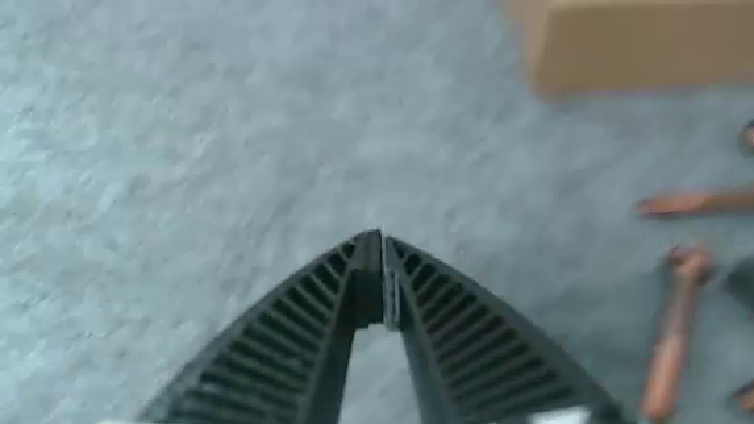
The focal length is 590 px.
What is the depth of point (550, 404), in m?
0.08
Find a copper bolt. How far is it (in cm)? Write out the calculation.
Position in the image: (691, 265)
Edge pixels: (662, 421), (692, 246)
Span in the image = √((692 - 662)² + (421 - 246)²) = 178 px
Actual span ≈ 6.9 cm
Depth = focal length × actual span / span in the image = 590 × 6.9 / 178 = 22.9 cm
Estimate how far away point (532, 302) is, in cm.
24.3
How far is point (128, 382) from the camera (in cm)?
22.2
